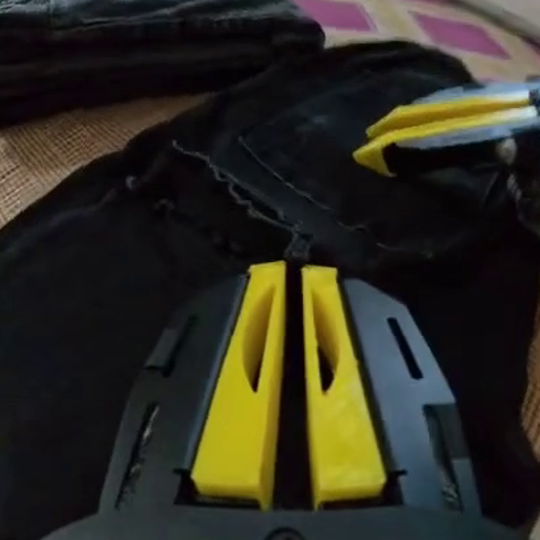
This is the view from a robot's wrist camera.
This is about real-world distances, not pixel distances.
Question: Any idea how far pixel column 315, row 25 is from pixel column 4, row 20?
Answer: 26.9 cm

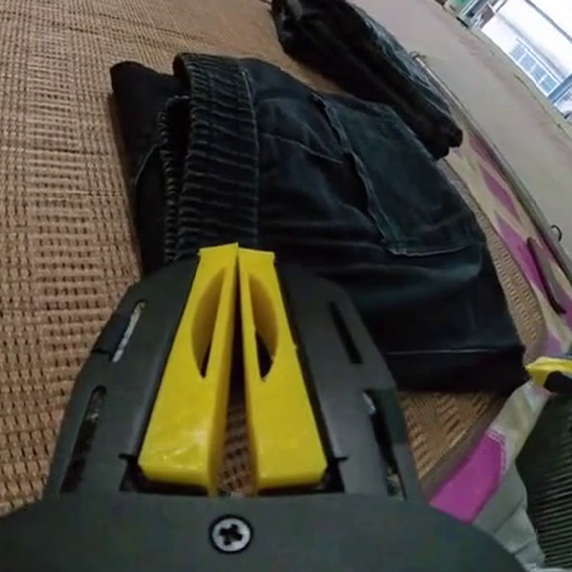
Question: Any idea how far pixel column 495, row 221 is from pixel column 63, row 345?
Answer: 72.3 cm

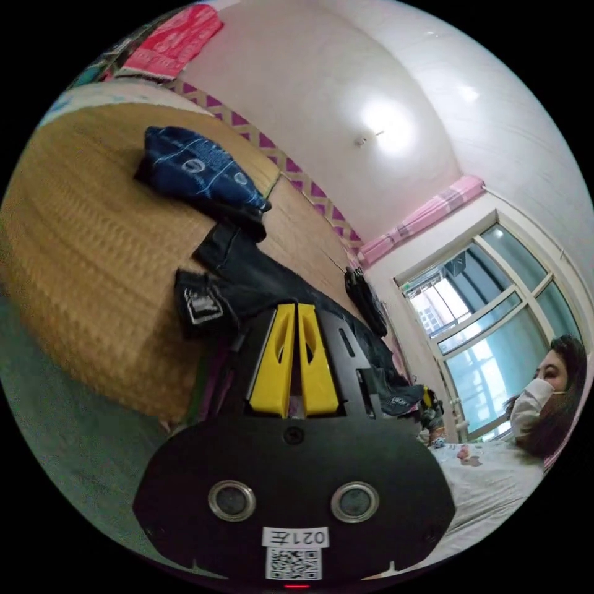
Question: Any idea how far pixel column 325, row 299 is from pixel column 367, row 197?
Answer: 165.3 cm

